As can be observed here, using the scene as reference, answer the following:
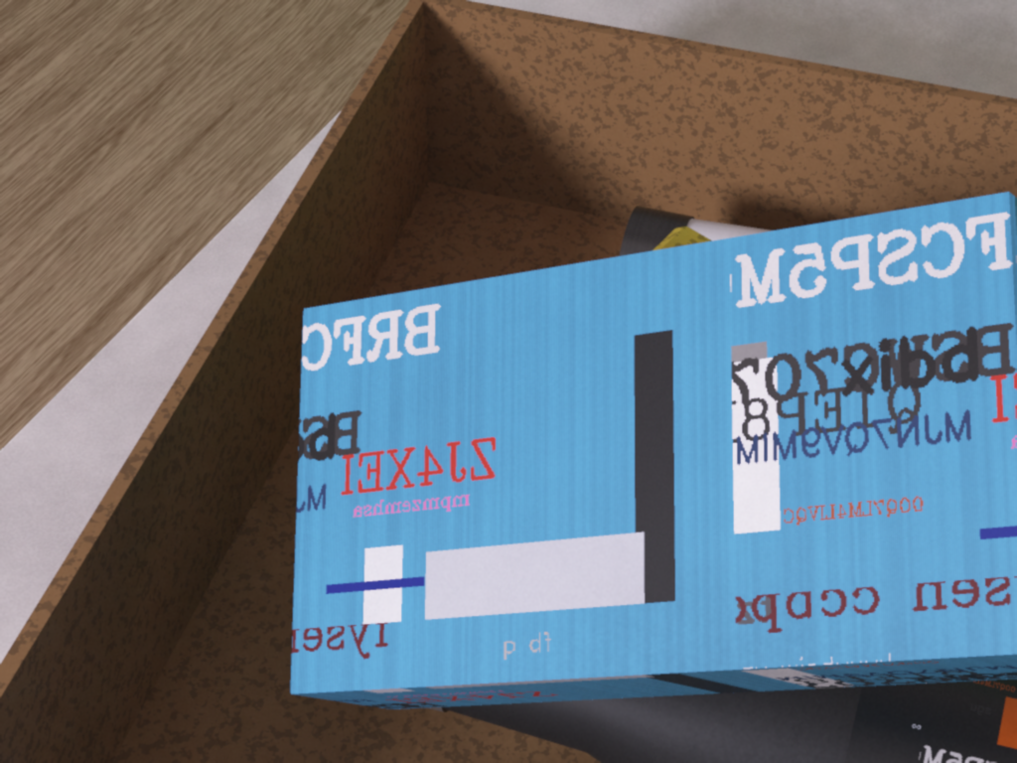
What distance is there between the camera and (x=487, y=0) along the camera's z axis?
807mm

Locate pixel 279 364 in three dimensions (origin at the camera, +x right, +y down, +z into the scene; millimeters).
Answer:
(-65, -5, 611)

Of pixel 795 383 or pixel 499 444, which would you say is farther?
pixel 499 444

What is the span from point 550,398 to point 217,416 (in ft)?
0.48

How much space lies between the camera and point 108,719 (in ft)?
1.77

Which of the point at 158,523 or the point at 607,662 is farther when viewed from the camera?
the point at 158,523

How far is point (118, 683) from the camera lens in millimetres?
542

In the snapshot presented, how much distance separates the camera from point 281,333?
0.61 m

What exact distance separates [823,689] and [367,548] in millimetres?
111

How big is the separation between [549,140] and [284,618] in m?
0.20

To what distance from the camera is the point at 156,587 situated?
0.55m

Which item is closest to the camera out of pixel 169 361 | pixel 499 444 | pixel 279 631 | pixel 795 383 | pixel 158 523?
pixel 795 383

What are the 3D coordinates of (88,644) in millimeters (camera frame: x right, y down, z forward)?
(-101, 63, 517)

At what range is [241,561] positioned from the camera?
1.965 ft

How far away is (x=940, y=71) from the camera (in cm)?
77.5

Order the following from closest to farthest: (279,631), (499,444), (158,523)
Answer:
(499,444) → (158,523) → (279,631)

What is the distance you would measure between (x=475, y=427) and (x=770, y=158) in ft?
0.80

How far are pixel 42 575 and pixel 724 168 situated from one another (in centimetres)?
24.7

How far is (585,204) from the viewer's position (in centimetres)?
70.8

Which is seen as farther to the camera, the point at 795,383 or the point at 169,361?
the point at 169,361

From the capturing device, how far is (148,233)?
6.713ft

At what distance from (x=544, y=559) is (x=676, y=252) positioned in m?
0.07

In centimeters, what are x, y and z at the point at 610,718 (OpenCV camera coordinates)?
(2.4, 8.0, 51.1)
